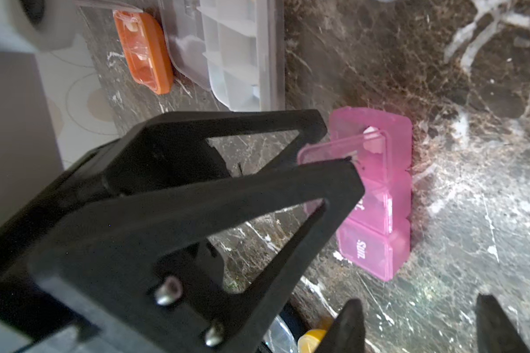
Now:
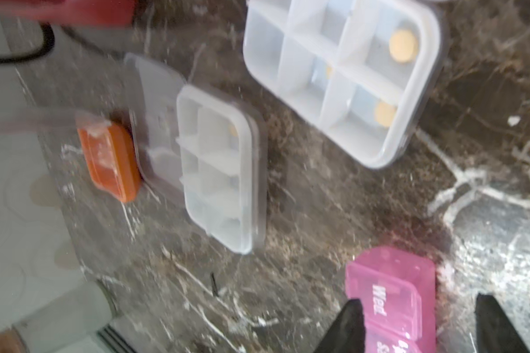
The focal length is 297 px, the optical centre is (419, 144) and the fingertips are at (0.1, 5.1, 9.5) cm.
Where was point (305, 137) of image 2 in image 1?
out of view
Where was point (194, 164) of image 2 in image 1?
[214, 36]
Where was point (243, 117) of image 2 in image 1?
out of view
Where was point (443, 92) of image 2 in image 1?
out of view
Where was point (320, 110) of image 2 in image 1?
out of view
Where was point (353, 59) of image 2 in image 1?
out of view
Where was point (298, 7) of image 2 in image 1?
out of view
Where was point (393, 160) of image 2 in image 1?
out of view
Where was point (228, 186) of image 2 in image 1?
[247, 52]
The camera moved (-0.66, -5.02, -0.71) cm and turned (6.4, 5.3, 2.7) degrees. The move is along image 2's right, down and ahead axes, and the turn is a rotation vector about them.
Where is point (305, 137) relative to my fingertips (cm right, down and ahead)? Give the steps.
Same point in image 1: out of view, so can't triangulate
Depth by eye ≈ 16.5 cm
Right of the camera = (x − centre x) × depth ÷ focal length = (305 − 419) × 16.5 ÷ 297 = -6.3 cm
Down from the camera = (y − centre y) × depth ÷ focal length = (137 − 144) × 16.5 ÷ 297 = -0.4 cm
Offset = (right, down, depth) − fingertips = (-6.3, -0.4, 16.5) − (0.1, 5.1, 9.5) = (-6.4, -5.5, 7.0) cm
Between the fingers? no
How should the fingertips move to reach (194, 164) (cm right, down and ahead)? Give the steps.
Same point in image 1: (214, 36)
Lens distortion: small, but non-square pixels can throw off triangulation
Depth by eye ≈ 19.8 cm
Right of the camera ≈ -15.1 cm
Down from the camera ≈ 1.2 cm
Offset = (right, down, depth) − fingertips = (-15.1, 1.2, 19.8) − (0.1, 5.1, 9.5) = (-15.2, -3.9, 10.3) cm
Between the fingers? no
